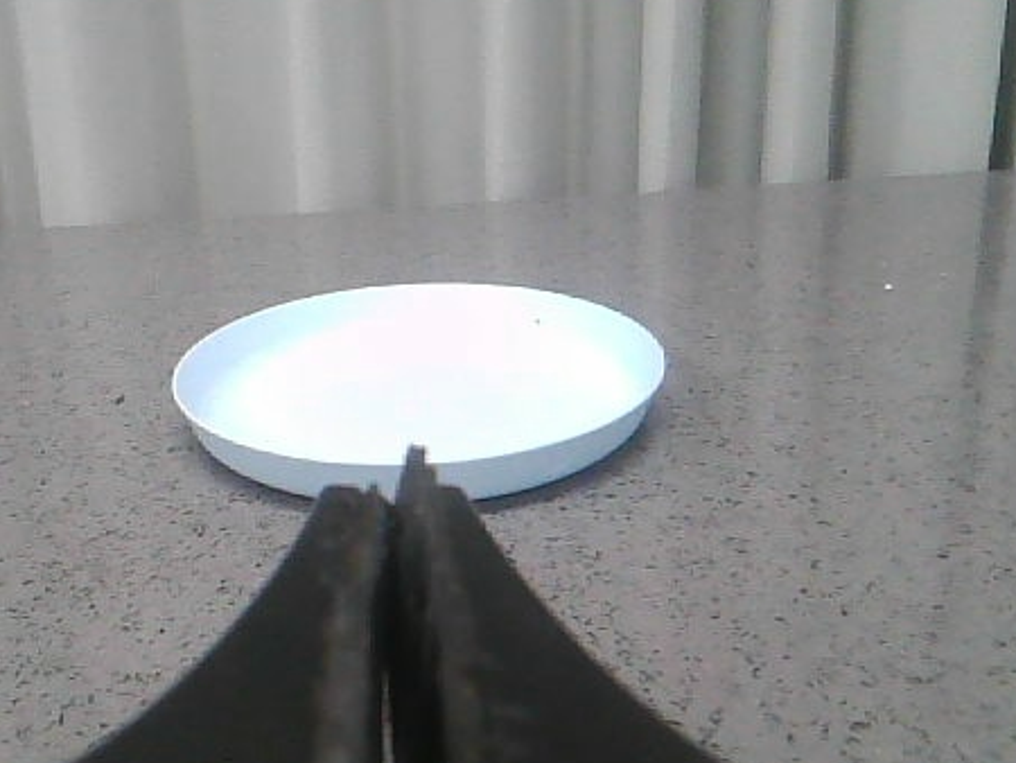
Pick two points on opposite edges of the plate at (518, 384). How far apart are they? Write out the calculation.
Real size ≈ 17.4 cm
Edge pixels: (174, 391), (653, 391)
Size in the image = 653 - 174 = 479 px
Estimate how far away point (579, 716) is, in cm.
7.5
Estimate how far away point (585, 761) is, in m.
0.069
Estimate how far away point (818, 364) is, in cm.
45.0
